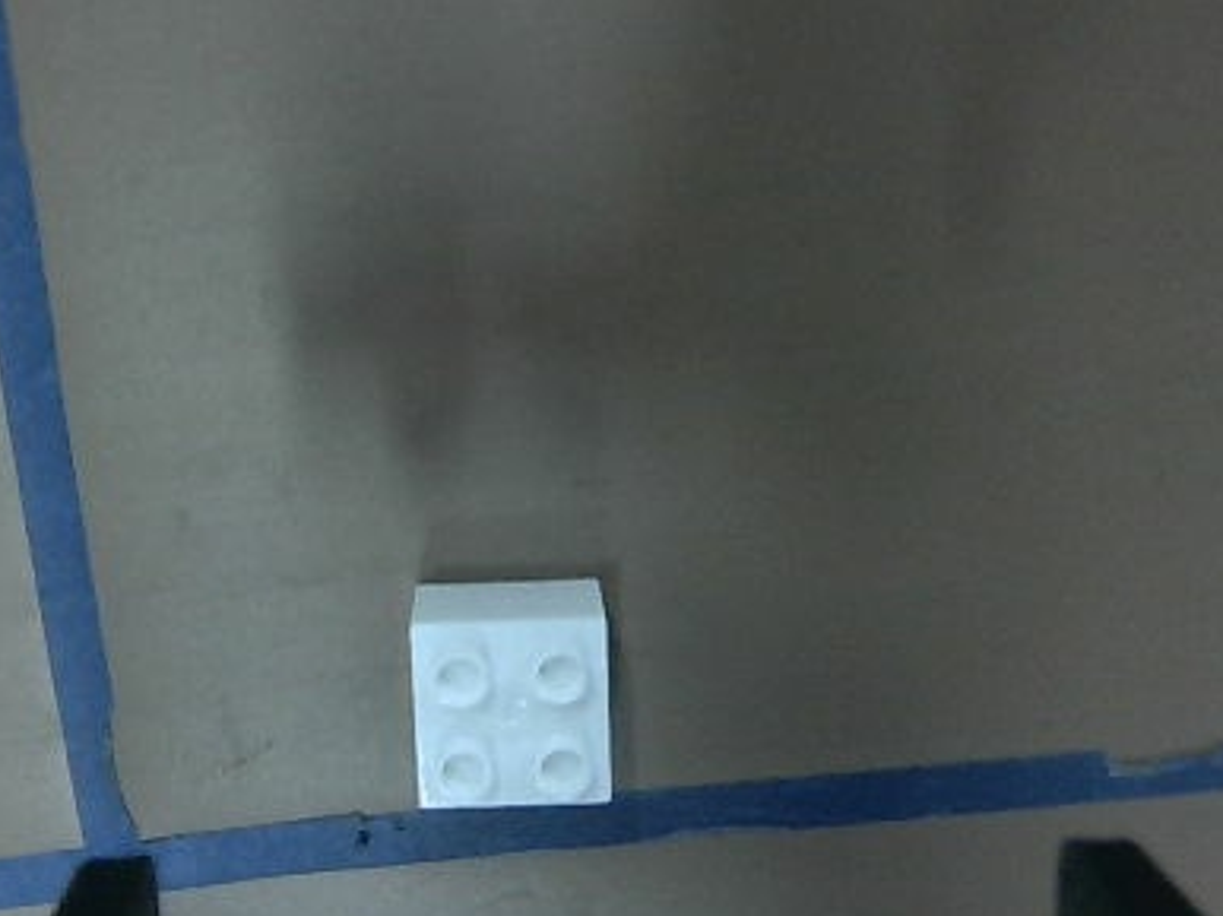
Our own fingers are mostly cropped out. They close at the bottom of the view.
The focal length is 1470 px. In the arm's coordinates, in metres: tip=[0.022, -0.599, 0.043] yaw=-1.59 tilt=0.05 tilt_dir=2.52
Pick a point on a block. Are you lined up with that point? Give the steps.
Block: pixel (508, 651)
Going straight down, the gripper lands at: (583, 696)
Gap right in the image: about -0.010 m
Gap up in the image: about 0.006 m
Image right, in the arm's axes = (cos(yaw), sin(yaw)) = (cos(-1.59), sin(-1.59)) = (-0.019, -1.000)
Image up, in the arm's axes = (-sin(yaw), cos(yaw)) = (1.000, -0.019)
Move = gap right * image right + gap up * image up = -0.010 * (-0.019, -1.000) + 0.006 * (1.000, -0.019) = (0.006, 0.010) m
New position = tip + move = (0.022, -0.599) + (0.006, 0.010) = (0.028, -0.589) m
Distance to move = sqrt(0.006^2 + 0.010^2) = 0.012 m
Lined up (within 0.02 m)? 0.012 < 0.02, so yes
